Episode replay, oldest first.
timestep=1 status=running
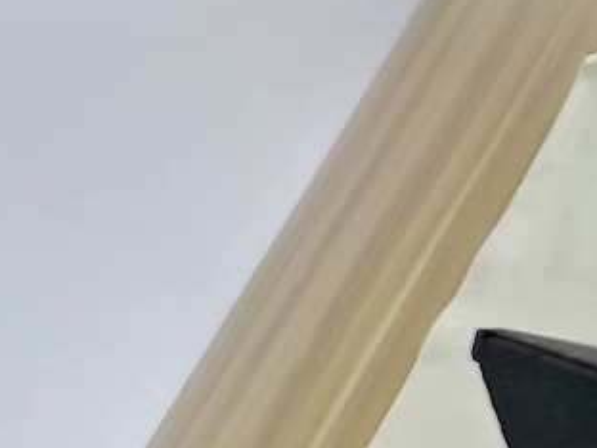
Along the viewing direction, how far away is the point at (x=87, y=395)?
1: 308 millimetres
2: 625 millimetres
2: 625 millimetres
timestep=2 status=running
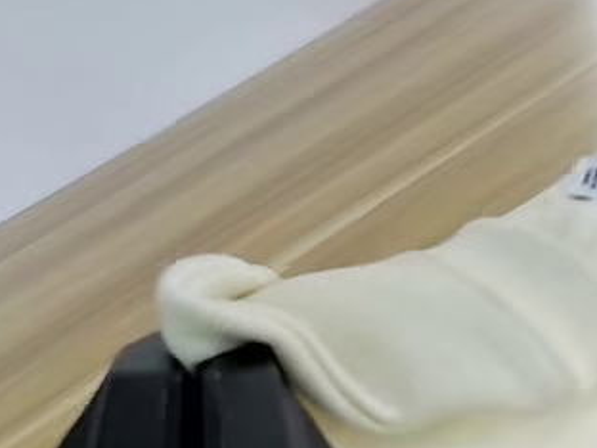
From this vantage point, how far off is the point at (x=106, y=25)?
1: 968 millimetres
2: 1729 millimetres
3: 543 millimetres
3: 543 millimetres
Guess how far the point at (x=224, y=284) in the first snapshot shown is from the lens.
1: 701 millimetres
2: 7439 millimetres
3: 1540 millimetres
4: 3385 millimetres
1: 701 millimetres
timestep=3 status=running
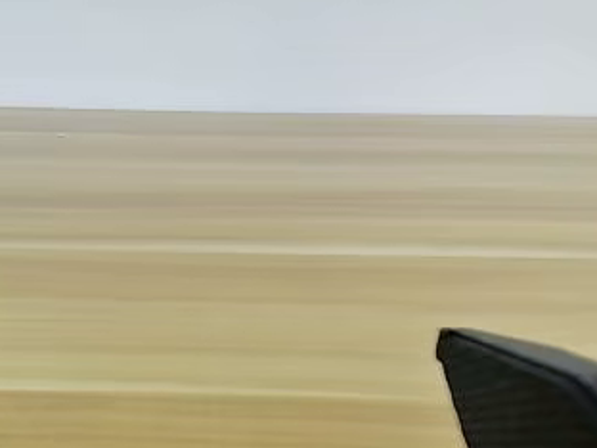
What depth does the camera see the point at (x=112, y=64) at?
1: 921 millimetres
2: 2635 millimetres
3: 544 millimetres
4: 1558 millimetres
3: 544 millimetres
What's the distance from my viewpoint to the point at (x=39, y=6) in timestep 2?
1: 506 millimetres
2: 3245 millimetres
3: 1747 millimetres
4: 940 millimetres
1: 506 millimetres
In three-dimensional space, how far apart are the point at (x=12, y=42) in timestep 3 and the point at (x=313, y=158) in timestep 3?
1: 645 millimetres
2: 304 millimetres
2: 304 millimetres
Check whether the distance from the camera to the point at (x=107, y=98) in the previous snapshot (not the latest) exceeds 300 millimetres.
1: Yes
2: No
1: Yes
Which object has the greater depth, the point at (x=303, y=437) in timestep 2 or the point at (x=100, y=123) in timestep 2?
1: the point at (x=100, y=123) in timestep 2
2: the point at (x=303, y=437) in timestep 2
1: the point at (x=100, y=123) in timestep 2
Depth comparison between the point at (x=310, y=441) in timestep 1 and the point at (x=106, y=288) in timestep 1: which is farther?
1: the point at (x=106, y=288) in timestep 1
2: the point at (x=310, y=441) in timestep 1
1: the point at (x=106, y=288) in timestep 1
